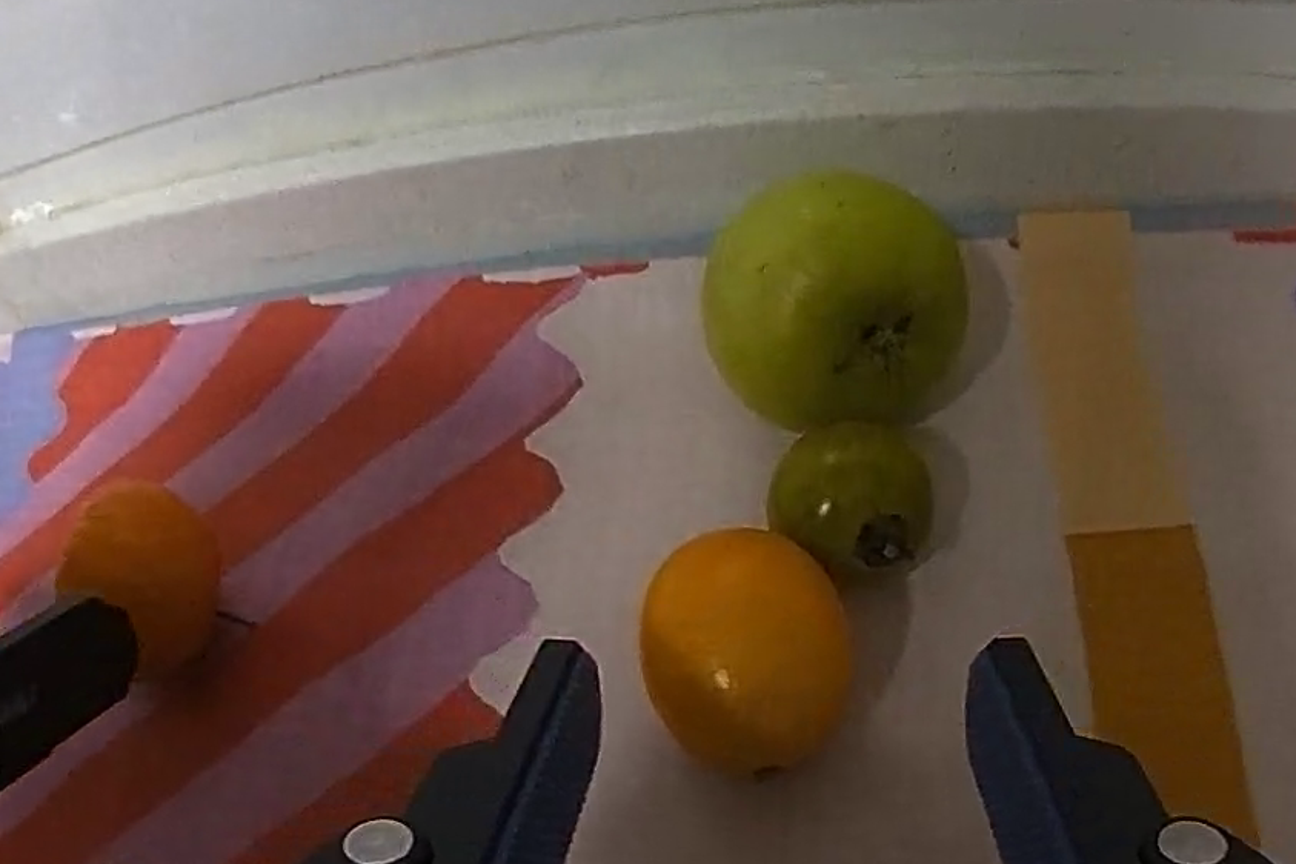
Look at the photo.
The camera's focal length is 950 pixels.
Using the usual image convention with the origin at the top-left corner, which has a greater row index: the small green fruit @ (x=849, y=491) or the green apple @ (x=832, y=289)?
the small green fruit

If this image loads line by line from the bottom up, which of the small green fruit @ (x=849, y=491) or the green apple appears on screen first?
the small green fruit

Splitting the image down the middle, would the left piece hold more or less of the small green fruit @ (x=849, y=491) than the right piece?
less

